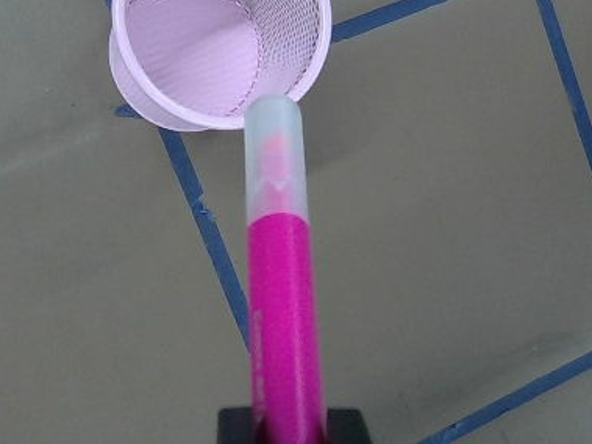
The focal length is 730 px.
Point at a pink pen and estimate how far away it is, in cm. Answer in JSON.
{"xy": [289, 413], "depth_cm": 14.9}
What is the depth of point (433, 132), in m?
0.423
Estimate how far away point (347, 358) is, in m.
0.416
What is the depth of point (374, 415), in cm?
42.2
